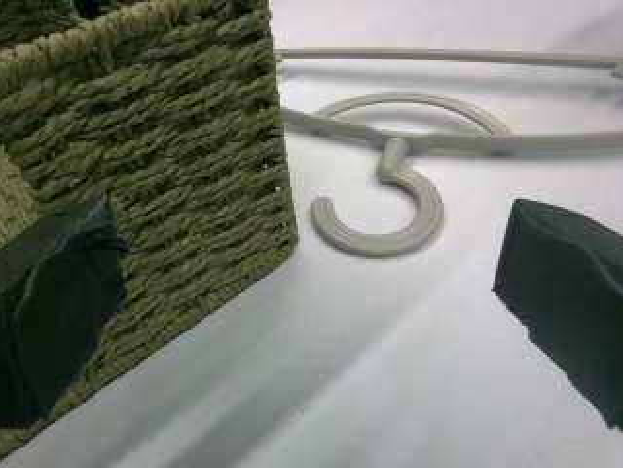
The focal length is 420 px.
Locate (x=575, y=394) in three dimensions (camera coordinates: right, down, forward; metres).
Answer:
(0.092, 0.056, 0.154)

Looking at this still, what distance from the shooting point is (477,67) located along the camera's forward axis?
33.8 cm

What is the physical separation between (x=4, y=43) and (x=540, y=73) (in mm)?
460

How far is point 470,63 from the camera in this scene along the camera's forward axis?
344mm

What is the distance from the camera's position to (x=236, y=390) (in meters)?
0.159

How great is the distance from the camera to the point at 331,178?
24.9 cm

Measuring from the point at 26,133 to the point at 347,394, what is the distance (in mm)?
132

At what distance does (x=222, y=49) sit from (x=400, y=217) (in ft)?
0.423

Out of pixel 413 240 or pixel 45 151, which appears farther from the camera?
pixel 413 240

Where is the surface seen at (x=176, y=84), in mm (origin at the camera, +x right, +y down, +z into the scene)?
(-40, -44, 122)

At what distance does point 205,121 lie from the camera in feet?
0.446

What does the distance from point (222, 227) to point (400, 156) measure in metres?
0.128

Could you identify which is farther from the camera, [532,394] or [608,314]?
[532,394]

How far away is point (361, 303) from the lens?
0.185m

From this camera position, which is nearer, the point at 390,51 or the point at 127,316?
the point at 127,316

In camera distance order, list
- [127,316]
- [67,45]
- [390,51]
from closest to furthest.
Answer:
[67,45]
[127,316]
[390,51]

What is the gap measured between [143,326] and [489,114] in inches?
9.70

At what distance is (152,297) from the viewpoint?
15.5cm

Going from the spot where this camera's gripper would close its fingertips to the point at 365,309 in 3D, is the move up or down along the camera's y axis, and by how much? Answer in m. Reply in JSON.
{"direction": "down", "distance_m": 0.030}

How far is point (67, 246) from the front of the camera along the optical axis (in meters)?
0.073

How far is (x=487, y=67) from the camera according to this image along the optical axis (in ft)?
1.104

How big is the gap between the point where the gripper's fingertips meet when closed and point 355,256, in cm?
9.5

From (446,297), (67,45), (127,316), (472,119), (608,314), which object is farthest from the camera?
(472,119)

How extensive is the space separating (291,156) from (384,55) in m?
0.150

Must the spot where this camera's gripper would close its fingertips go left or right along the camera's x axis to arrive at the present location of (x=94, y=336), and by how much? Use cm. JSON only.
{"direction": "left", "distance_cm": 4.3}

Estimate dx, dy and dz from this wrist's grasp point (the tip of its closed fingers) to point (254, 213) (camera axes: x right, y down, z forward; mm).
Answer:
(-25, -10, 60)

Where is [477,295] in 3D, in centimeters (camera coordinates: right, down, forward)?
(7.0, 2.6, 18.5)
